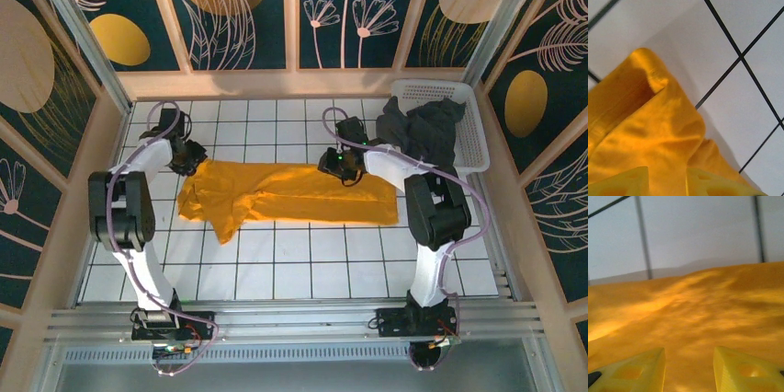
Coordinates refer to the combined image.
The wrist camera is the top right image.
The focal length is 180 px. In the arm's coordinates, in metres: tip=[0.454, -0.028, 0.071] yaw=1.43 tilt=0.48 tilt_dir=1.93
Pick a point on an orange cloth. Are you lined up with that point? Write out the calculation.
Orange cloth: at (647, 132)
Where the gripper would land: (644, 147)
Error right in the picture ≈ 0.001 m
Error up in the picture ≈ 0.012 m
Picture right, in the arm's axes = (cos(yaw), sin(yaw)) = (cos(1.43), sin(1.43)) = (0.140, 0.990)
Picture up, in the arm's axes = (-sin(yaw), cos(yaw)) = (-0.990, 0.140)
Move = error right × picture right + error up × picture up = 0.001 × (0.140, 0.990) + 0.012 × (-0.990, 0.140) = (-0.012, 0.003) m
Target = tip + move = (0.454, -0.028) + (-0.012, 0.003) = (0.442, -0.025) m
Length of the move = √((-0.012)² + 0.003²) = 0.012 m
Lined up (within 0.02 m)? 0.012 < 0.02, so yes
